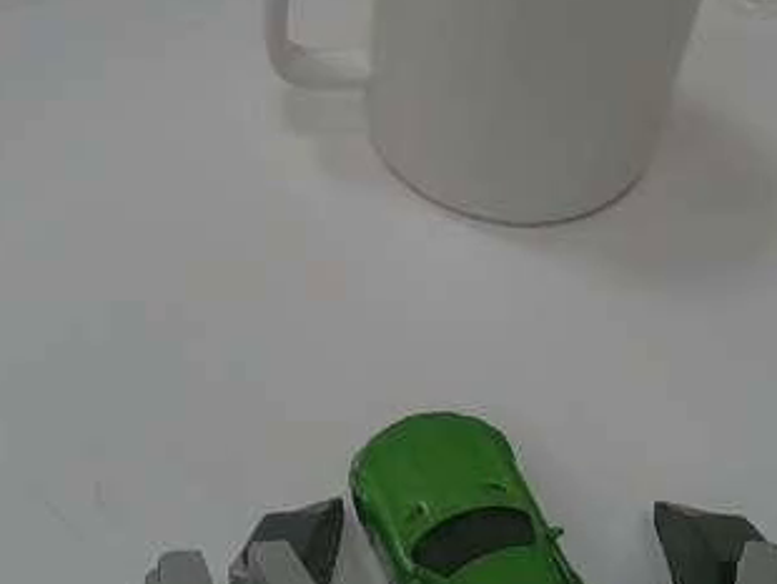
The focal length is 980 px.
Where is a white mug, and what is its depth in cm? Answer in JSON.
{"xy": [520, 73], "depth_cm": 24.9}
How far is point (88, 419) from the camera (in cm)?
23.6
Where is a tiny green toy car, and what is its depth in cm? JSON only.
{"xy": [447, 507], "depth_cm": 21.4}
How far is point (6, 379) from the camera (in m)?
0.239
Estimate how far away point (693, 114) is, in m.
0.332
